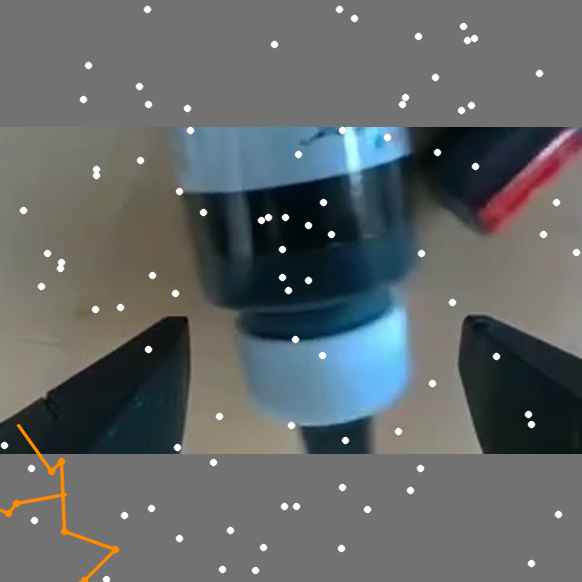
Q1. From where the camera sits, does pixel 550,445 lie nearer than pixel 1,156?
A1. yep

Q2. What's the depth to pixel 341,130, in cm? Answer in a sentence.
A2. From the lens, pixel 341,130 is about 8.2 centimeters away.

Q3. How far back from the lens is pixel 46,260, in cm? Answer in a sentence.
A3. The camera sees pixel 46,260 at a depth of 11.5 centimeters.

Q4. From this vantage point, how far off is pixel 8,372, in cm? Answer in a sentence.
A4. The scene depth at pixel 8,372 is 12.1 centimeters.

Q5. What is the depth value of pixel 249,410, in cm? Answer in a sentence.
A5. Looking through the camera, pixel 249,410 is about 12.5 centimeters away.

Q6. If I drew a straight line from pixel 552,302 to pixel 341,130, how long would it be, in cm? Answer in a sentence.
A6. A straight line from pixel 552,302 to pixel 341,130 would be 6.4 centimeters long.

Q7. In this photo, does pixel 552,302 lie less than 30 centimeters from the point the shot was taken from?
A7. yep

